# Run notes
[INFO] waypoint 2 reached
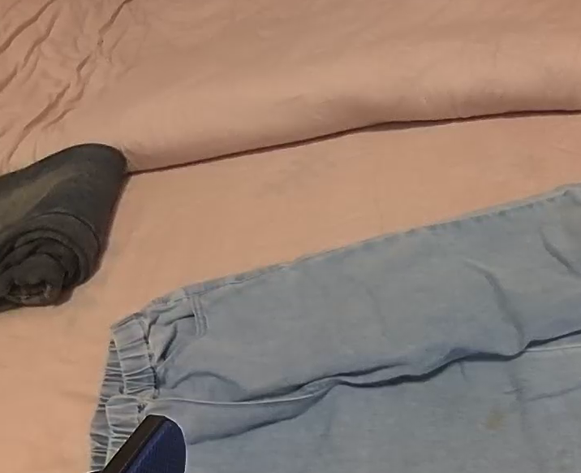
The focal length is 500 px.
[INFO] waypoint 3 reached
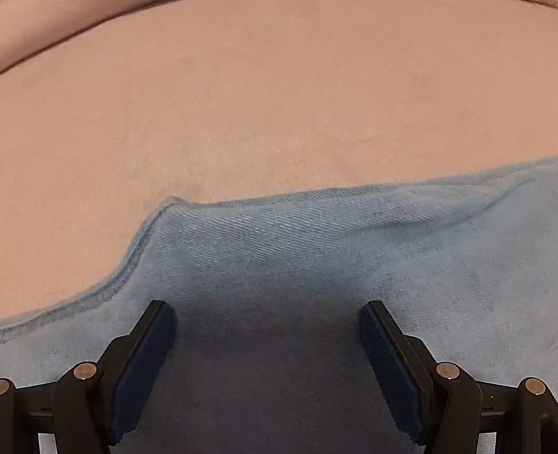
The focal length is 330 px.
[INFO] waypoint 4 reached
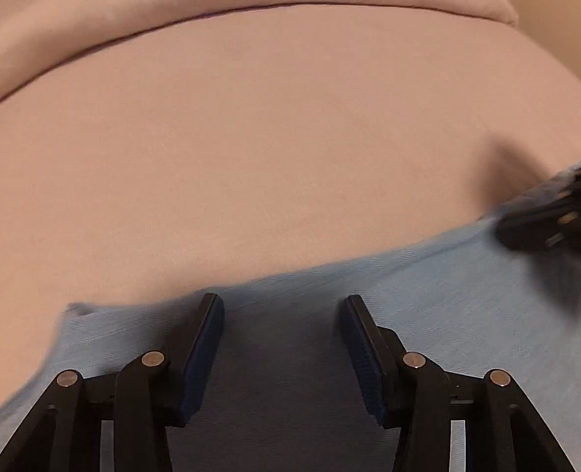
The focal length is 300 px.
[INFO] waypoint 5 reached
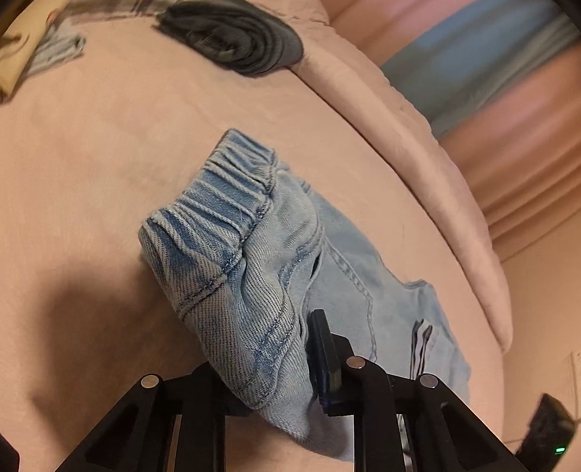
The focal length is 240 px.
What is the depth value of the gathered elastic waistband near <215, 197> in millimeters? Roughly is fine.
Around 96 millimeters.
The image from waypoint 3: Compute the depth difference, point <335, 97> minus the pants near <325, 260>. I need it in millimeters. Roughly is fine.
Point <335, 97> sits 69 millimeters further back.
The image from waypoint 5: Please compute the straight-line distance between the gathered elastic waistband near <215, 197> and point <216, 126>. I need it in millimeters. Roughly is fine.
Estimated: 139 millimeters.
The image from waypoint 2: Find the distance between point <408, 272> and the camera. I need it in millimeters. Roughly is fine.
Close to 414 millimeters.
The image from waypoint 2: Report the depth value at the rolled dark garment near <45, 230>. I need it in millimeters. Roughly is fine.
The rolled dark garment near <45, 230> sits about 512 millimeters away.
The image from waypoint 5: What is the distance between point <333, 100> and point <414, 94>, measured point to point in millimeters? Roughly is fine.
Just about 864 millimeters.
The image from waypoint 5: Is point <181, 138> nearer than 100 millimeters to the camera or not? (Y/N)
N.
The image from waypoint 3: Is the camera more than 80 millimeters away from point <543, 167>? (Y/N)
Y.
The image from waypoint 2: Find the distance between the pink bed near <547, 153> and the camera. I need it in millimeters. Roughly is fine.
Maybe 498 millimeters.
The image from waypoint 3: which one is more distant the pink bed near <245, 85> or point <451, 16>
Point <451, 16>, by depth.
